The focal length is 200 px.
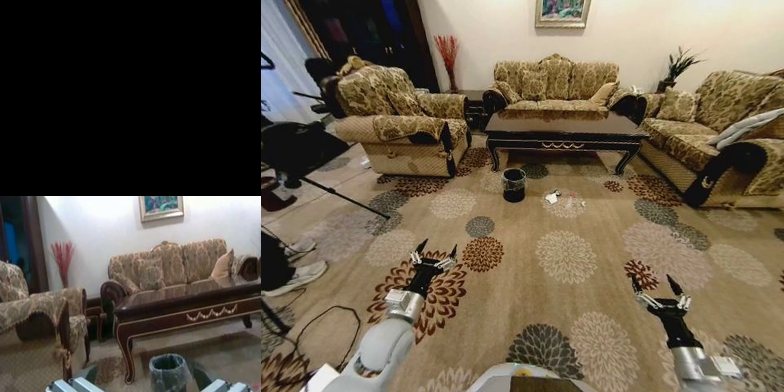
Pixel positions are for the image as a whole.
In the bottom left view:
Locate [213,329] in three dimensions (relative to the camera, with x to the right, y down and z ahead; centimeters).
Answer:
(108.0, 34.6, 258.4)

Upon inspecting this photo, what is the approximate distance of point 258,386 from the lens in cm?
135.7

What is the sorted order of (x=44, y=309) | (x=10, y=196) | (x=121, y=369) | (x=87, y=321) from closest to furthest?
(x=44, y=309), (x=121, y=369), (x=87, y=321), (x=10, y=196)

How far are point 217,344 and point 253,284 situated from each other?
67.5 centimetres

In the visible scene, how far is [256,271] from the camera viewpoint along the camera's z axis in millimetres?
2824

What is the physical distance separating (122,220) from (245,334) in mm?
2408

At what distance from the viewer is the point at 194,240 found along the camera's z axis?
12.078 feet

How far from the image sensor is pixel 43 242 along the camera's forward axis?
361.9cm

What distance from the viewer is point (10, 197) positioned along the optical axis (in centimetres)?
318.5

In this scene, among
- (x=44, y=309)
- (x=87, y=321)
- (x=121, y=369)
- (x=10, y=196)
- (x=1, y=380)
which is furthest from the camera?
(x=10, y=196)

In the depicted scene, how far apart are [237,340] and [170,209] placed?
2.179 metres

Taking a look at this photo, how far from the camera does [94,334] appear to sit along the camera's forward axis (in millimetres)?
2953

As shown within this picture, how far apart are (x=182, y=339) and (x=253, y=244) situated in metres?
2.316

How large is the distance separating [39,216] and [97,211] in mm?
1005

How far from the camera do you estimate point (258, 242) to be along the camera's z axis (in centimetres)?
370.8

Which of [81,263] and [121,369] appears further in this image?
[81,263]

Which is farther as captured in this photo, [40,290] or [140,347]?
[40,290]

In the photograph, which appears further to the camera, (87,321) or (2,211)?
(2,211)

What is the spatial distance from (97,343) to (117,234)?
1.532 meters

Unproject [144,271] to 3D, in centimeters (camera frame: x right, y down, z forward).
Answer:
(22.9, -27.0, 323.0)

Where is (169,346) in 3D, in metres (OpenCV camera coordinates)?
(0.458, 0.457, 2.329)

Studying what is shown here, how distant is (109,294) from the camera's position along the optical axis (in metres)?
2.799

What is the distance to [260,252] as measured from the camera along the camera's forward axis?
369.5cm
